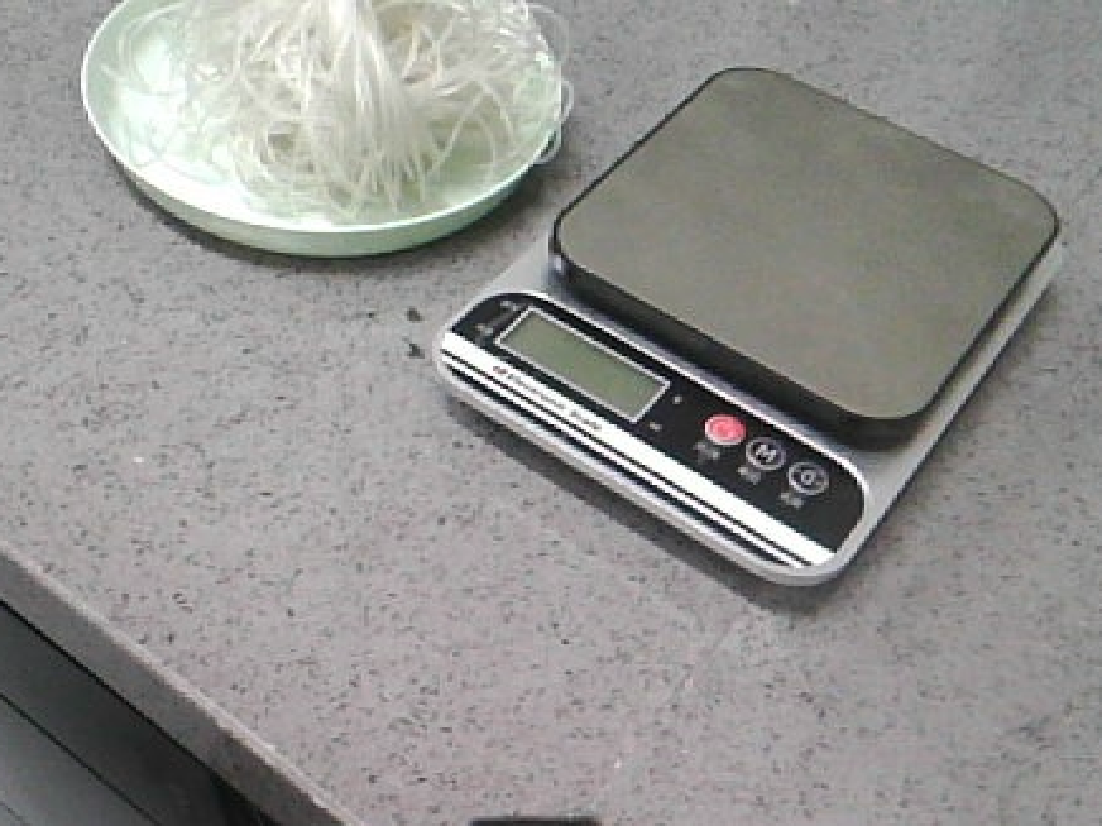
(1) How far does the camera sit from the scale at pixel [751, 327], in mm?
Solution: Approximately 394 millimeters.
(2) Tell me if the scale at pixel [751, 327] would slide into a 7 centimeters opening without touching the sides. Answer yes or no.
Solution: No
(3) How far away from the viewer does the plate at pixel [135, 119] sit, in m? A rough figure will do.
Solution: Maybe 0.48 meters.
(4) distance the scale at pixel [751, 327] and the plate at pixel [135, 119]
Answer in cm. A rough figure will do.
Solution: Around 25 centimeters.
